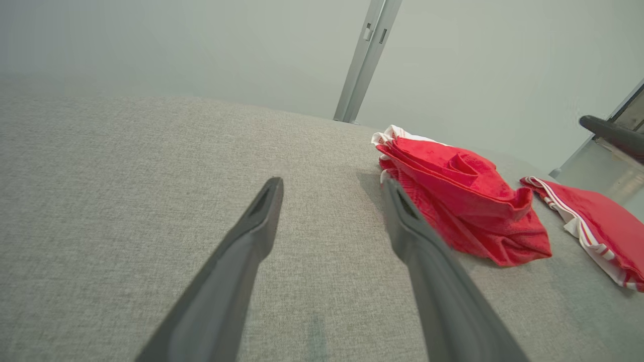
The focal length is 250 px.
depth from camera for point (x=101, y=138)
(1) 22.8 cm (2) 40.3 cm (3) 125.6 cm (4) 71.1 cm
Answer: (1)
Say how far point (x=198, y=55) is from point (x=140, y=208).
(1) 27.8 cm (2) 14.4 cm (3) 7.5 cm (4) 53.5 cm
Answer: (4)
How far from the camera would you say point (x=198, y=55) is?
(1) 58.7 cm (2) 34.3 cm
Answer: (1)
Need depth of point (x=140, y=208) from the camera.
(1) 60.4 cm (2) 33.1 cm (3) 18.2 cm
Answer: (3)
Depth to point (x=341, y=95), please.
(1) 22.0 cm (2) 39.3 cm (3) 70.2 cm (4) 12.3 cm
Answer: (3)
